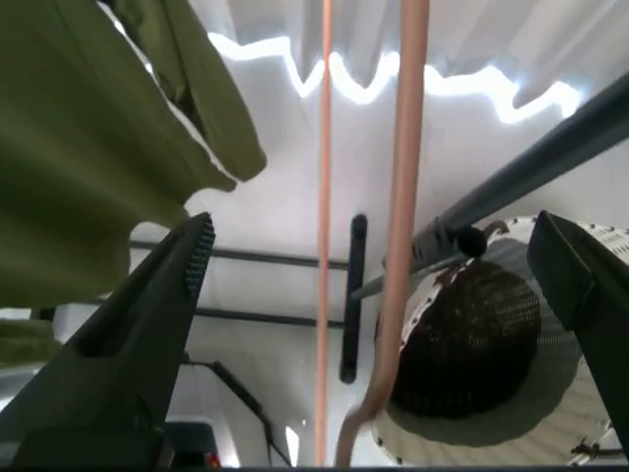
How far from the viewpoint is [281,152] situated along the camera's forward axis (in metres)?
1.082

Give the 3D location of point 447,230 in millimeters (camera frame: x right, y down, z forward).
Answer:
(103, -5, 322)

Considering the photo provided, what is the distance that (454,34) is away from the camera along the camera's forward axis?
0.978 metres

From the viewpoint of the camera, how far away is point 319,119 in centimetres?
110.2

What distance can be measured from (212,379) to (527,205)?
875mm

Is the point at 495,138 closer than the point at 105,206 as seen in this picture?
No

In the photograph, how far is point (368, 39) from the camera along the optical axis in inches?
37.51

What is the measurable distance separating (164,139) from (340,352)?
2.262ft

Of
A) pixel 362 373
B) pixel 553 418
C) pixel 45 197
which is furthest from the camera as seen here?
pixel 362 373

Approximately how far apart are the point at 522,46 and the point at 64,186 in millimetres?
1015

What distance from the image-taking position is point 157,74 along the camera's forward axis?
40.9 cm

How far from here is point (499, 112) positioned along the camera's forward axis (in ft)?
3.670

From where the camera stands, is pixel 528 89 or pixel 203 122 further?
pixel 528 89

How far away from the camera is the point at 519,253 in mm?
805

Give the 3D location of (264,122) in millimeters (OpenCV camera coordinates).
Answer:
(-127, -290, 1096)

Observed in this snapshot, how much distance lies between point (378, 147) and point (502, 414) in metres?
0.676

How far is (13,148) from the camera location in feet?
1.126

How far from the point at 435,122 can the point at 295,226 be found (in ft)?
1.519

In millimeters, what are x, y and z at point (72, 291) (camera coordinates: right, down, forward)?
(-304, 70, 551)

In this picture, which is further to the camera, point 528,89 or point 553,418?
point 528,89

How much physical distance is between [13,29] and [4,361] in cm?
46.2

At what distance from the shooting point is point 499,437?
69.4 centimetres

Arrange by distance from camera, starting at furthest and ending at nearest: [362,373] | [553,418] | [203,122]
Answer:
[362,373]
[553,418]
[203,122]
